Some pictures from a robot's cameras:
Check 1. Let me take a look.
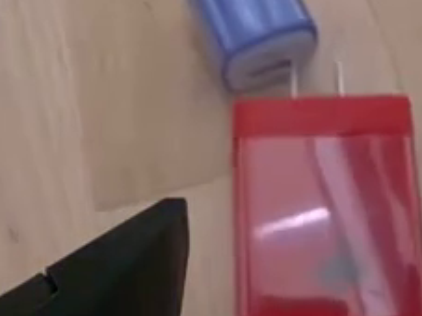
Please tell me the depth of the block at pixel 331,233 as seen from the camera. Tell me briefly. Roughly 0.132 m from the viewpoint.
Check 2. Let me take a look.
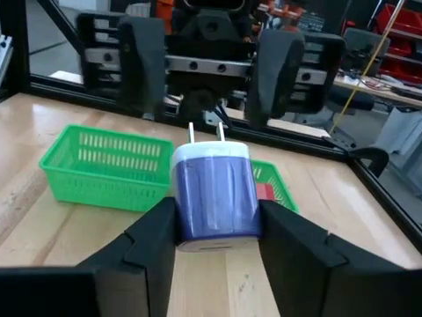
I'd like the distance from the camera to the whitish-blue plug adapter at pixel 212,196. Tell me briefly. Approximately 0.093 m.
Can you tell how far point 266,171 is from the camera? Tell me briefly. Roughly 0.436 m from the viewpoint.
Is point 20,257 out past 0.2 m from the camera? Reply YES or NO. YES.
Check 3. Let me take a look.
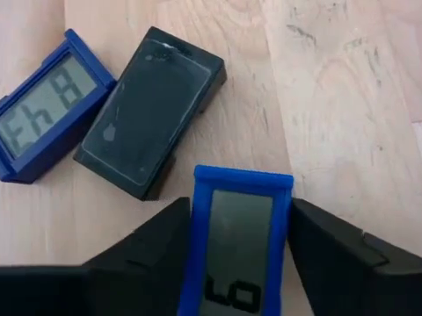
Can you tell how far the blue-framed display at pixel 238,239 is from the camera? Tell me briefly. I'd estimate 0.091 m.
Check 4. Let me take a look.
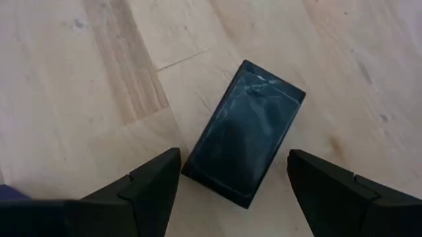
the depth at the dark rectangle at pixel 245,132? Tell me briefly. Estimated at 0.095 m.
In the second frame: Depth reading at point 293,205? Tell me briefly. It's about 0.357 m away.
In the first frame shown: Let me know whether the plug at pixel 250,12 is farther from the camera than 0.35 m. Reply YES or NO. NO.
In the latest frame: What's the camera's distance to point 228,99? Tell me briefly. Point 228,99 sits about 0.097 m away.
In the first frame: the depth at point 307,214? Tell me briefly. Around 0.134 m.
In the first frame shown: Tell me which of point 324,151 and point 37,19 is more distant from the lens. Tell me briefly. Point 37,19.
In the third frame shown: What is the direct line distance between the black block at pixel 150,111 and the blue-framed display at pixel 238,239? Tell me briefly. Best guess: 0.053 m.
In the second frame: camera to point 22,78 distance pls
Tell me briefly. Close to 0.536 m.
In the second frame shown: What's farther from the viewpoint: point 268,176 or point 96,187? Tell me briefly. Looks like point 268,176.
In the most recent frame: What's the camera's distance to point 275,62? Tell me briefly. It's about 0.113 m away.
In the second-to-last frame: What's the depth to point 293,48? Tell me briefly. Maybe 0.105 m.
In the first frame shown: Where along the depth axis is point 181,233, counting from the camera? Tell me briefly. The camera is 0.101 m from point 181,233.
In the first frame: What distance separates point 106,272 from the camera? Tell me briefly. It's 0.077 m away.
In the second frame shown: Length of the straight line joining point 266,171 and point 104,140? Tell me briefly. My estimate is 0.244 m.
